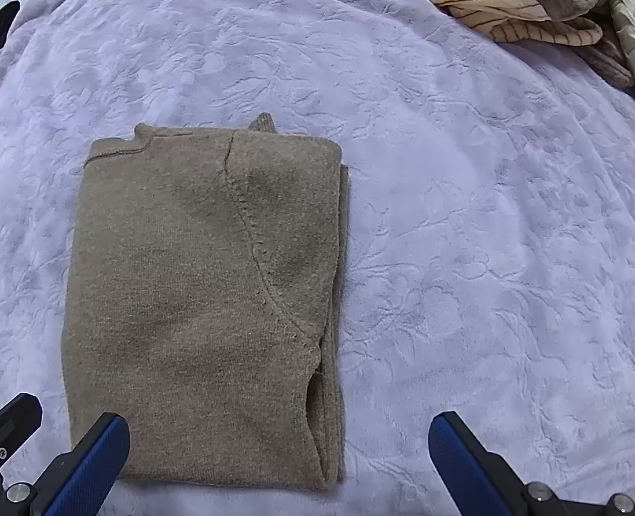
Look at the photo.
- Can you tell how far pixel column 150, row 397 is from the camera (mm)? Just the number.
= 194
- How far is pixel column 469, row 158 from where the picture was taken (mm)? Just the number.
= 298
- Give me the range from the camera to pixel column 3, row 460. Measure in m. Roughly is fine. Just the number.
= 0.08
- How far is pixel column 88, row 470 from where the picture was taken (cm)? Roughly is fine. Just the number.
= 7
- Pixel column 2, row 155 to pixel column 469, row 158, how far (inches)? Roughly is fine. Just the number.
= 22
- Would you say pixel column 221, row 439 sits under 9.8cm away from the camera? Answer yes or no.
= No.
